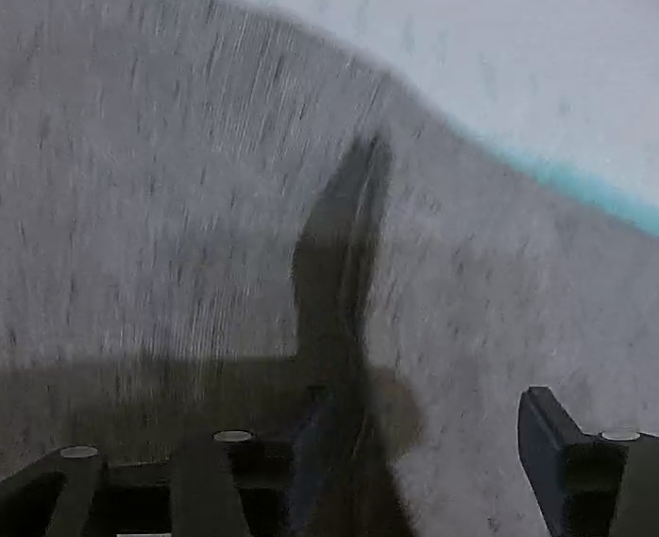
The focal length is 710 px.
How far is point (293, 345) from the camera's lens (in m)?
0.154

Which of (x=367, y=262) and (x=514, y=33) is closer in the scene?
(x=367, y=262)

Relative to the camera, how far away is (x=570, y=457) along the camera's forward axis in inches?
3.96

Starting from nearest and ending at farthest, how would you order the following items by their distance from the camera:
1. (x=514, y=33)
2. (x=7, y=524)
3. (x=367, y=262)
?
(x=7, y=524)
(x=367, y=262)
(x=514, y=33)

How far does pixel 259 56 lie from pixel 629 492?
5.43 inches

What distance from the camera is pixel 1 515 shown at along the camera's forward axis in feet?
0.268

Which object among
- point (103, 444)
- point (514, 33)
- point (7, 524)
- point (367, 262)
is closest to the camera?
point (7, 524)

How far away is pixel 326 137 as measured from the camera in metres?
0.175

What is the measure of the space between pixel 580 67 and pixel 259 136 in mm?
200

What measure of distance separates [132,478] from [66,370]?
4.5 cm

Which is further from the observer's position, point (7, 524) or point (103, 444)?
point (103, 444)

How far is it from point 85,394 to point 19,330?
18mm

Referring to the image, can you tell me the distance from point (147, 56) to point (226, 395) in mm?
83

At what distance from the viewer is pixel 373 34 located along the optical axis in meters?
0.226

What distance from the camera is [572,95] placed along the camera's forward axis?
29.0cm

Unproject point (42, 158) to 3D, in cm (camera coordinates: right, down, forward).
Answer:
(-6.3, -2.3, 14.2)

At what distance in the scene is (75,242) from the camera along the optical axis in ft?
0.464

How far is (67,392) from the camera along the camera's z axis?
0.428 feet

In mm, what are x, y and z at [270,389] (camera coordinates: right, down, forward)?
(-13, 25, 148)

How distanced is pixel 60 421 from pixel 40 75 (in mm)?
76

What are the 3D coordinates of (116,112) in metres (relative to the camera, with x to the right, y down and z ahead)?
(-0.050, -0.035, 0.154)

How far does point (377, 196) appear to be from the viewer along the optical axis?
17.5cm

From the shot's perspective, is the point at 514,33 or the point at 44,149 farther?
the point at 514,33
